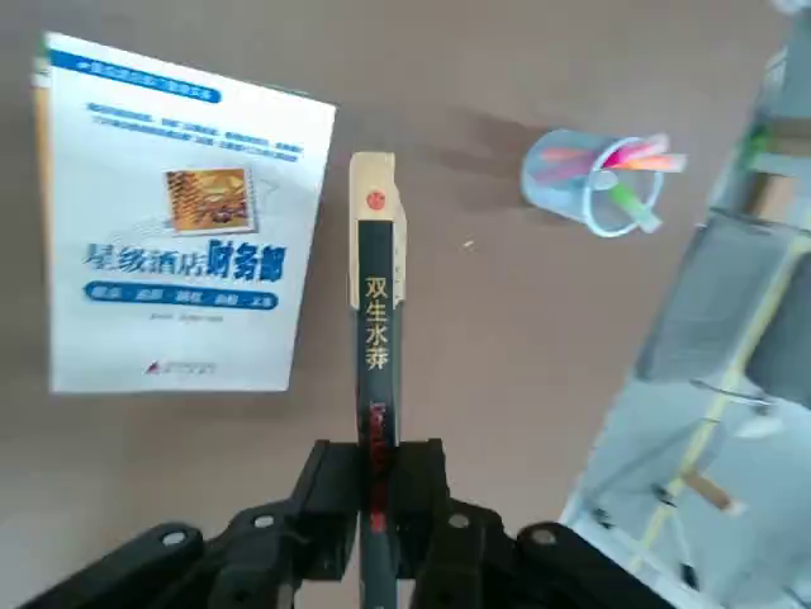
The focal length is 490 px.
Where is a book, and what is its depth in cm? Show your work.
Pixel: (184, 171)
Opposite edges: (133, 391), (189, 68)
Apparent size = √((189 − 133)² + (391 − 68)²) = 328 px
Actual size ≈ 24.1 cm
Distance from the camera = focal length × actual size / apparent size = 490 × 24.1 / 328 = 36.0 cm
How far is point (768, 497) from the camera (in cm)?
345.8
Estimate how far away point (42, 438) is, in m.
0.406
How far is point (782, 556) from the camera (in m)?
4.010
